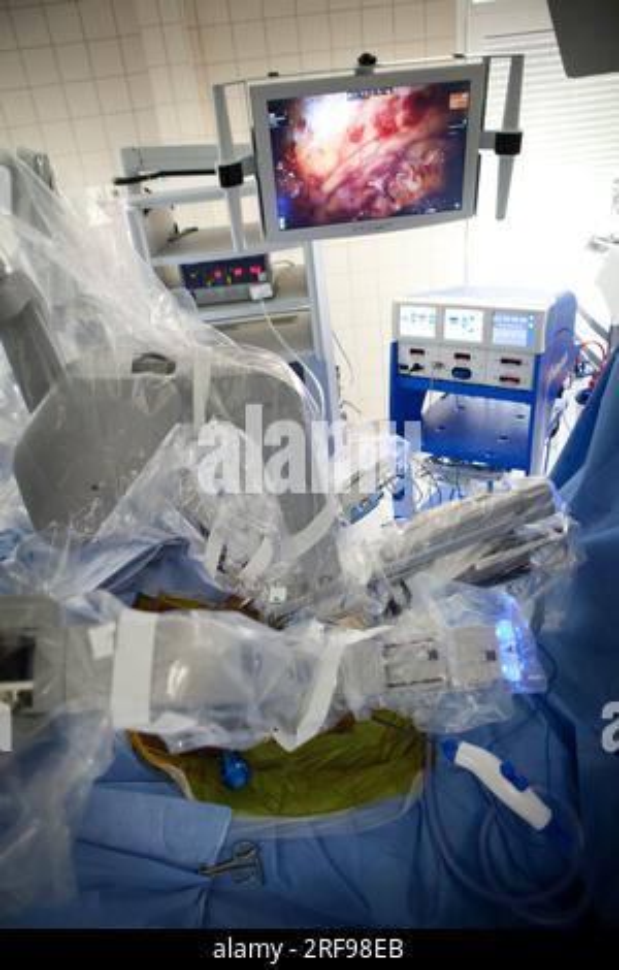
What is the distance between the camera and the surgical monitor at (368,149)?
~150cm
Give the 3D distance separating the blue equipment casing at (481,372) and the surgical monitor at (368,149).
~67cm
